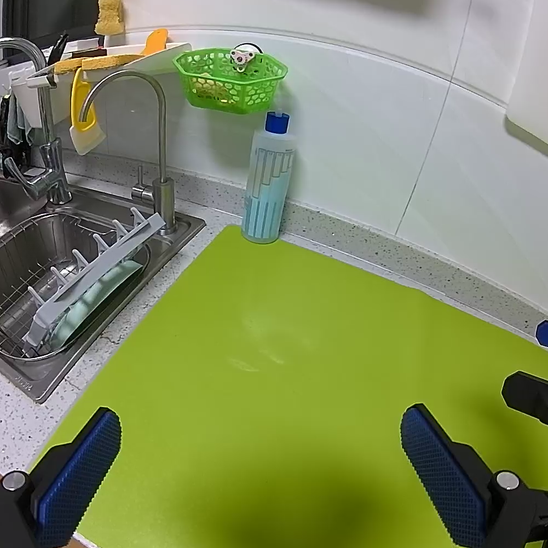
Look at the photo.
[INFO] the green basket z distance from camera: 0.340 m.
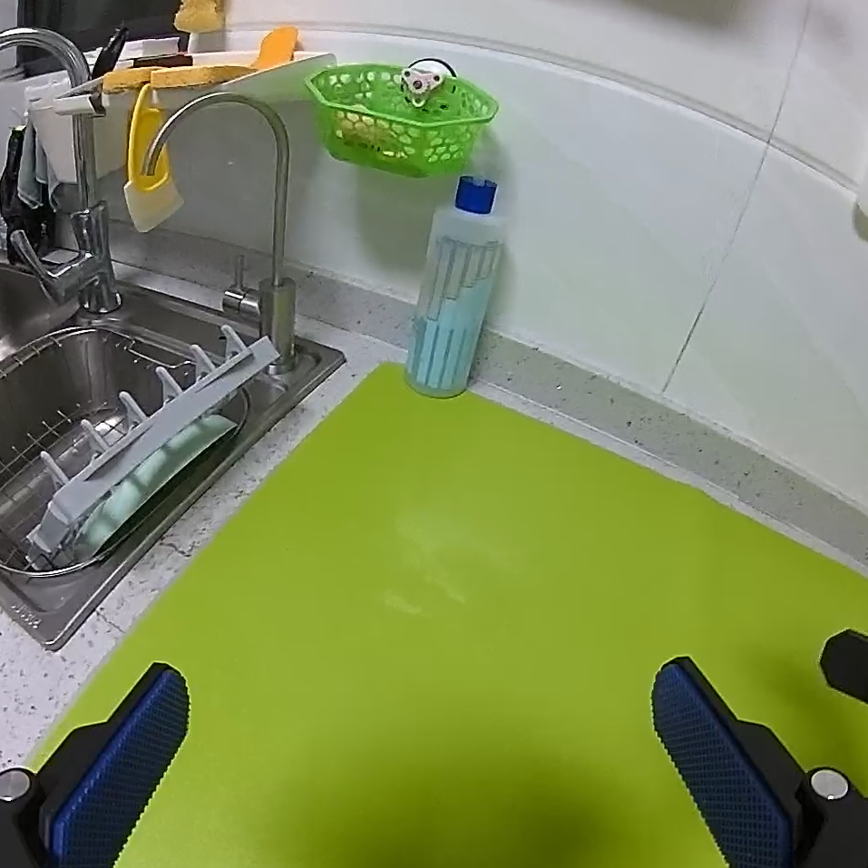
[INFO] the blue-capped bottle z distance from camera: 0.426 m.
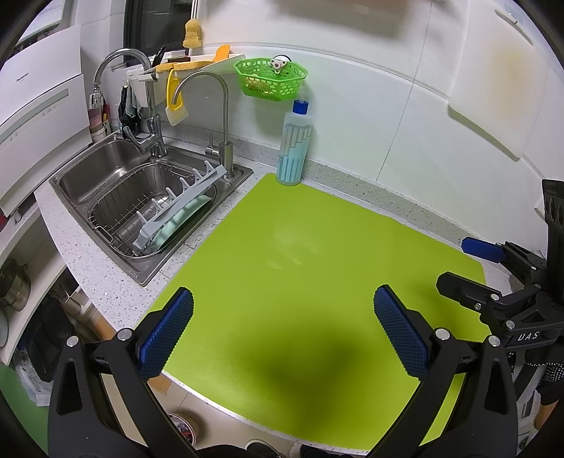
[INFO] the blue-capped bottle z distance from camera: 0.425 m.
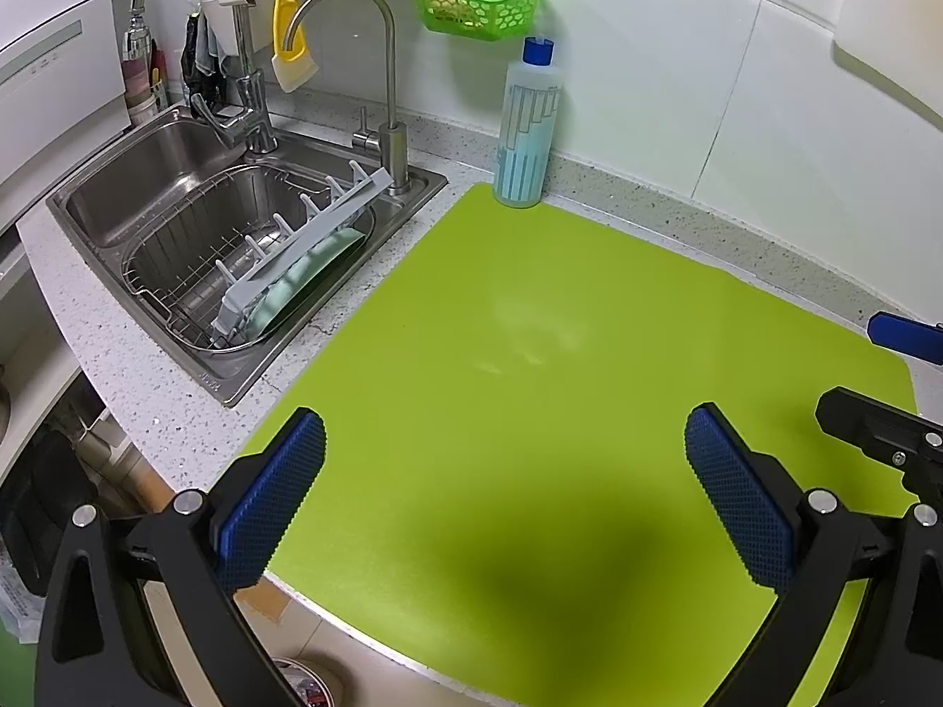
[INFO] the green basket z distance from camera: 0.353 m.
